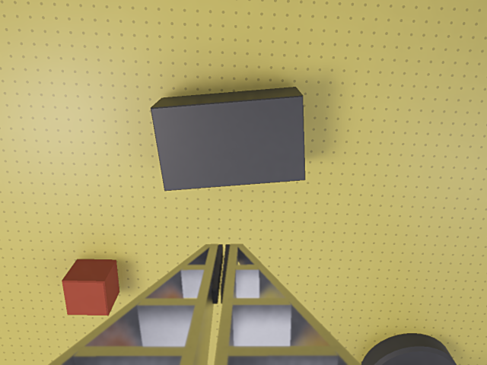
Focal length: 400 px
Does the box at (230, 138) lie farther from the camera than the block at (91, 287)?
no
Depth reading at the point at (108, 25)?
approximately 28.1 cm
What's the range from the camera to the point at (403, 221)?
approximately 33.7 cm
Find the depth of the point at (177, 73).
approximately 29.3 cm
Does the camera see the point at (4, 333) from a shorter distance than the point at (391, 202)?
no
Find the distance between the point at (69, 315) and the camera.
approximately 37.3 cm
Where along the depth axis is the point at (411, 191), counting from the camera?
approximately 32.7 cm
Estimate the true distance between the box at (230, 138) and the block at (91, 287).
approximately 16.7 cm
